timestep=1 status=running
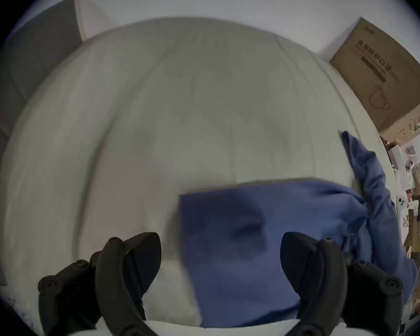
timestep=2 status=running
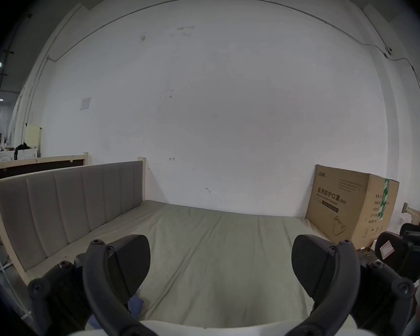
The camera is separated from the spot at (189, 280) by 409 mm.
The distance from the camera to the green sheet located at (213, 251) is 597 mm.
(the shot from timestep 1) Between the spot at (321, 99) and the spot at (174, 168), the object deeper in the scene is the spot at (321, 99).
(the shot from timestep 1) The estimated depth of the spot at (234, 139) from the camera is 118 mm.
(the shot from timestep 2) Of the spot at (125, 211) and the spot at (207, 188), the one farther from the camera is the spot at (207, 188).
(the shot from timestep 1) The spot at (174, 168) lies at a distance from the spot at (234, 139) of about 56 mm.
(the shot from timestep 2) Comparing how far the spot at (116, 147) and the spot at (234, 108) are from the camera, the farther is the spot at (116, 147).
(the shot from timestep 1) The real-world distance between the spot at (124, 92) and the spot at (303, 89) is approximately 259 mm.
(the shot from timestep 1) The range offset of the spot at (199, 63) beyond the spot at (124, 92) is 33 mm.
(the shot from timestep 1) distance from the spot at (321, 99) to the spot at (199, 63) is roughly 212 mm
